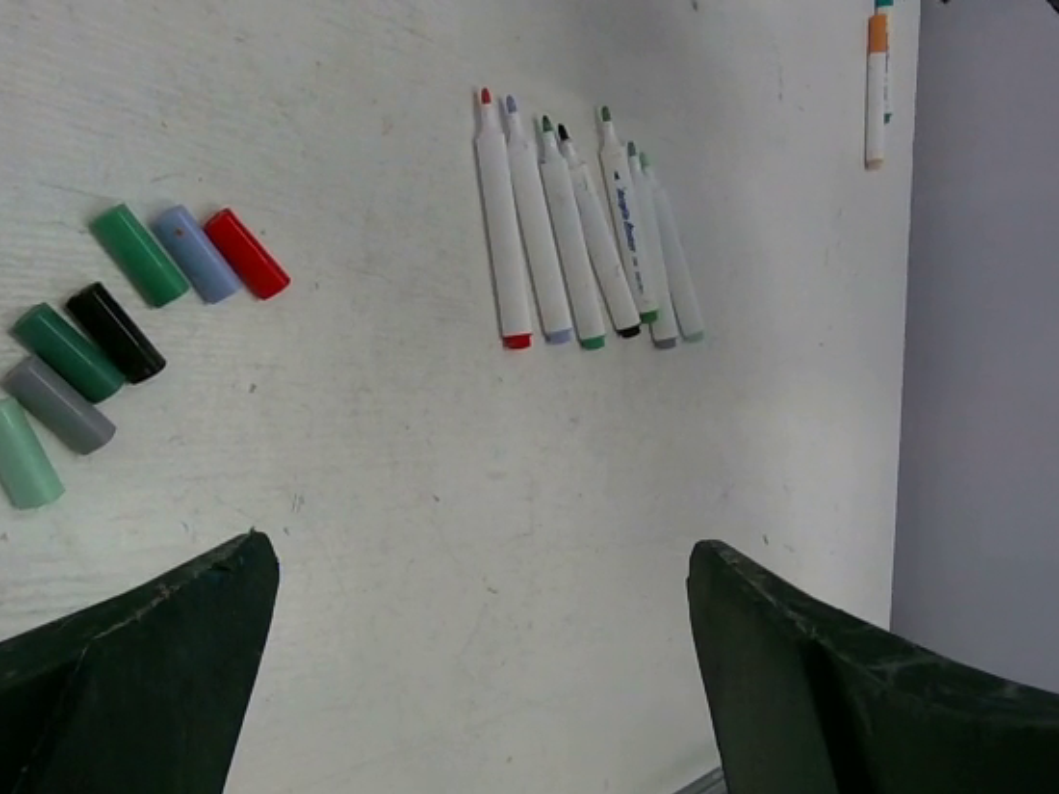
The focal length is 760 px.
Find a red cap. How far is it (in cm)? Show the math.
Pixel: (249, 253)
Edge pixels: (211, 216), (277, 293)
Apparent size = sqrt((277 - 211)^2 + (293 - 216)^2) = 101 px
Actual size: about 3.1 cm
Depth = focal length * actual size / apparent size = 760 * 3.1 / 101 = 23.3 cm
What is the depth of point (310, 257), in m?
0.277
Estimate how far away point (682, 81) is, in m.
0.435
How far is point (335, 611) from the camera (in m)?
0.295
